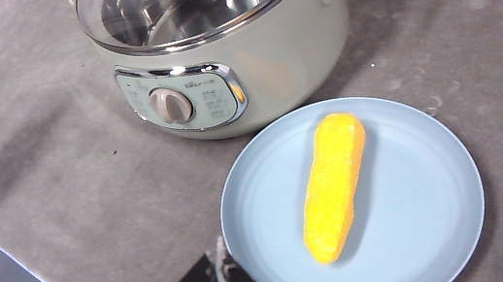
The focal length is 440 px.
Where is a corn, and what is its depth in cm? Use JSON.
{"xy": [332, 186], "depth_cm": 34.0}
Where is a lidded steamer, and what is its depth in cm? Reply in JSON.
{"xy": [287, 54], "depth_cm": 36.4}
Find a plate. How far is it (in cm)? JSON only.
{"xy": [422, 238], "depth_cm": 33.0}
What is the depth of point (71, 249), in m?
0.444
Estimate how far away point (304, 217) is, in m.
0.370
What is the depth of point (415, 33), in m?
0.438
